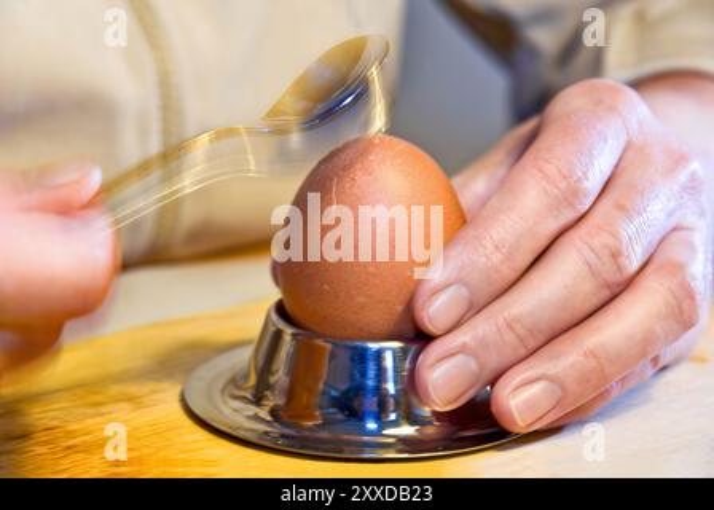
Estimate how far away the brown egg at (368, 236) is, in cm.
39.5
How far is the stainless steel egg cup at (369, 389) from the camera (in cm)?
39.4
